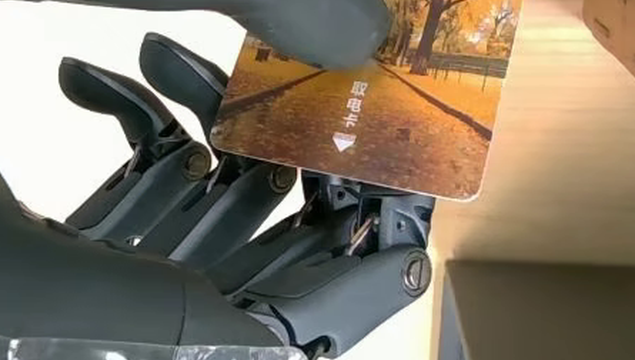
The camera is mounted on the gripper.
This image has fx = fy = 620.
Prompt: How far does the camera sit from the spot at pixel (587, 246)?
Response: It's roughly 0.371 m from the lens.

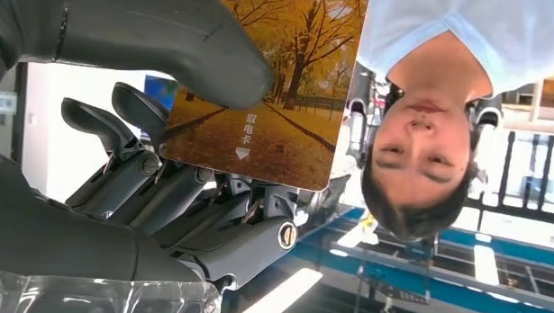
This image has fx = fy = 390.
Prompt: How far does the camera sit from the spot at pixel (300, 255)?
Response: It's roughly 3.736 m from the lens.

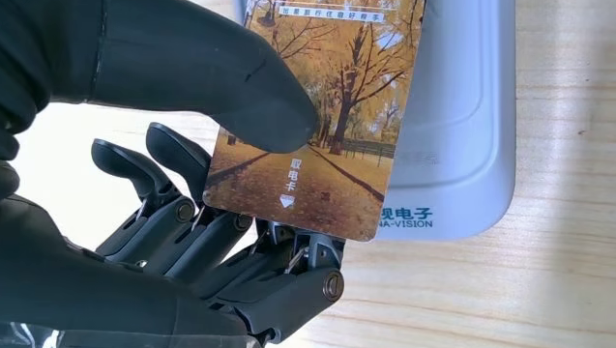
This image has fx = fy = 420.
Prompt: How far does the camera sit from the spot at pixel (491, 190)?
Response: It's roughly 0.127 m from the lens.

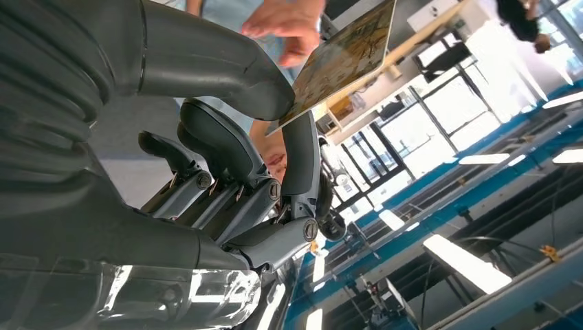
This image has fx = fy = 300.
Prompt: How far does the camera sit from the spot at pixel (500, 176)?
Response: It's roughly 3.099 m from the lens.

